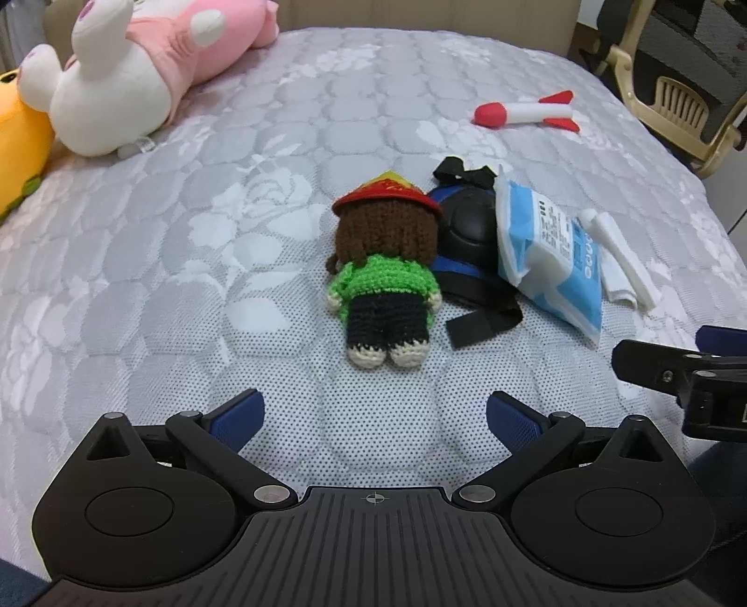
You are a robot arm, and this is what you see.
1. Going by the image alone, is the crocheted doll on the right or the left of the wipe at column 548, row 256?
left
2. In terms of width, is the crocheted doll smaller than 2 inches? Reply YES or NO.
NO
